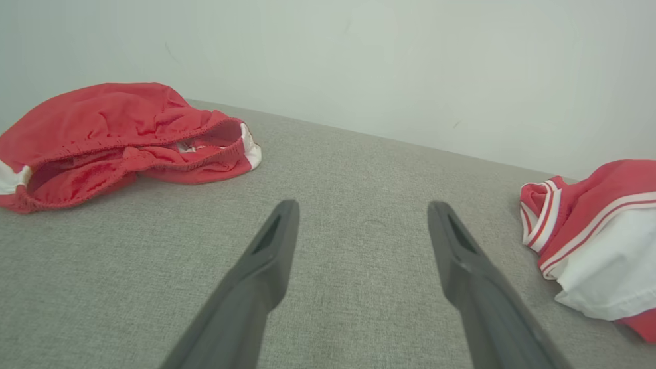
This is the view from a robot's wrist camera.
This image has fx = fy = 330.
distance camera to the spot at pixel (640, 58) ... 0.579 meters.
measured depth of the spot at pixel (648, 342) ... 0.225 meters.
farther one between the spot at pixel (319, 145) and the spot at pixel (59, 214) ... The spot at pixel (319, 145).
